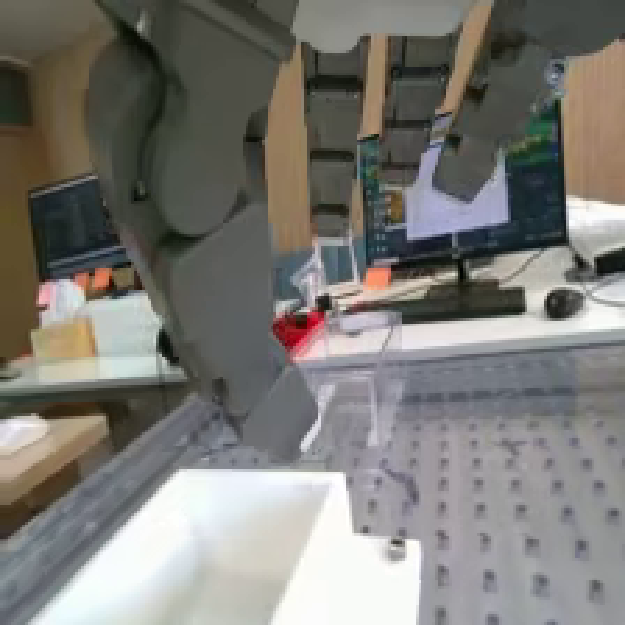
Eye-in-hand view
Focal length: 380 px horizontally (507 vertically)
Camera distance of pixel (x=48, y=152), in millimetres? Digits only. 4000
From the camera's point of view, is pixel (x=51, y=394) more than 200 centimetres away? Nope.
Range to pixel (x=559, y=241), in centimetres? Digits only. 96.5
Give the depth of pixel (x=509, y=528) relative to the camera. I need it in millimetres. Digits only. 234
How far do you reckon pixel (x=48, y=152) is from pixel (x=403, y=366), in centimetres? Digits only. 477.1
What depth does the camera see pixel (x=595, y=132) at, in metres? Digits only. 2.149
